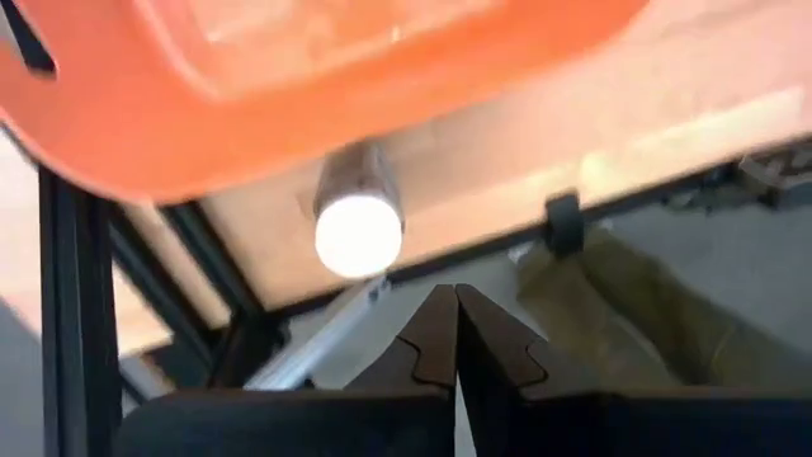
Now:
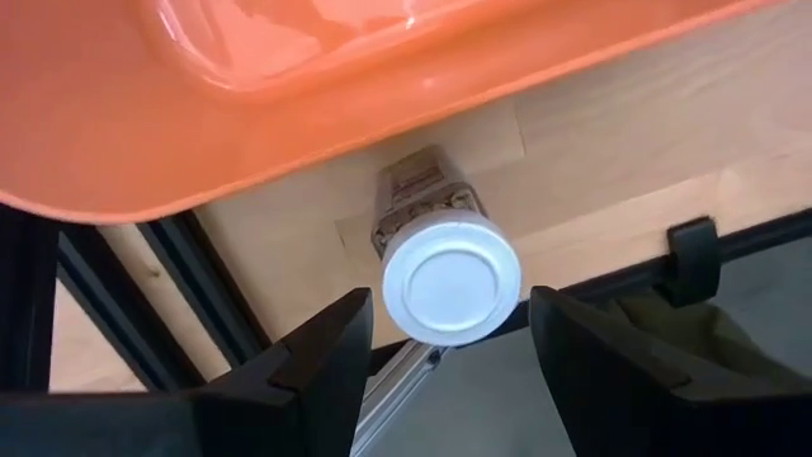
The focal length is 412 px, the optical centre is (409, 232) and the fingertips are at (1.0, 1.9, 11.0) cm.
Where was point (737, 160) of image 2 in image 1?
[592, 150]
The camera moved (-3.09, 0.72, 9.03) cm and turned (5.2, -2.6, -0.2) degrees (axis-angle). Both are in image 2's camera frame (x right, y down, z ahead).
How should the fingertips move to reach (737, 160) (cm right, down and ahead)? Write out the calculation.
Same point in image 1: (592, 150)
Lens distortion: small
Corrected for the turn = (592, 150) rotated by (-5.2, 2.6, 0.2) degrees = (612, 188)
Parallax in x = 612 - 737 = -125 px
Pixels from centre = 612 - 409 = 203 px
Depth = (focal length * move right - pixels from centre * move ahead) / parallax = (412 * (-3.09) - 203 * 9.03) / (-125) = (-1273.08 - 1833.09) / (-125) = -3106.17 / (-125) = 24.8 cm
Right of the camera ~ 20.0 cm
Down from the camera ~ -4.4 cm
Offset = (right, down, depth) - fingertips = (20.0, -4.4, 24.8) - (1.0, 1.9, 11.0) = (19.0, -6.3, 13.8) cm
Would the fingertips close on that exact spot? no
